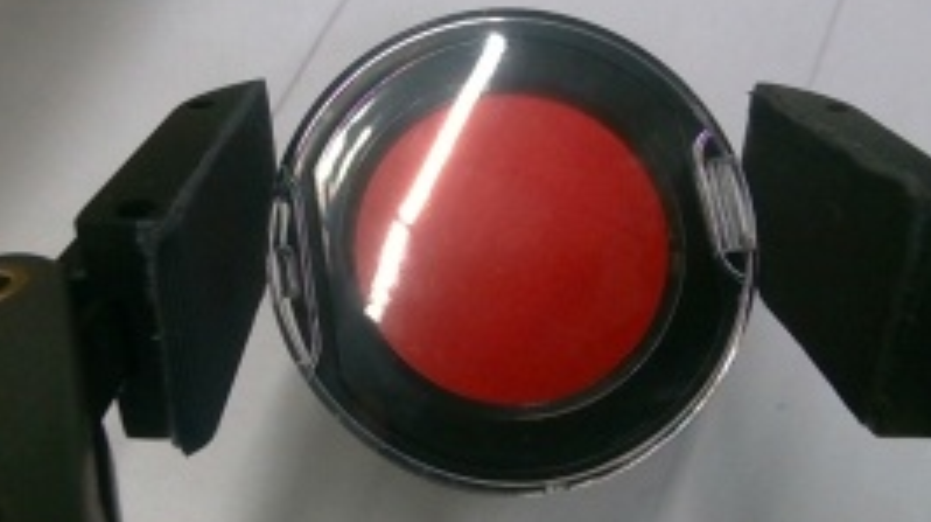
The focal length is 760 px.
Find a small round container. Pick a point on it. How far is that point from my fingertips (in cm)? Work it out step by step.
Where the fingertips would meet: at (492, 170), depth: about 10.8 cm
Small round container: at (512, 257), depth: about 9.0 cm
Forward = object depth - fingertip depth = 9.0 - 10.8 = -1.8 cm
Right of the fingertips: about 0.2 cm
Down from the fingertips: about 1.1 cm
Distance = sqrt(forward^2 + right^2 + down^2) = sqrt((-1.8)^2 + 0.2^2 + 1.1^2) = 2.1 cm
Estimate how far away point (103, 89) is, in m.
0.146
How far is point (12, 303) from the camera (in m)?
0.070
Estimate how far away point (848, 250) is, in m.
0.087
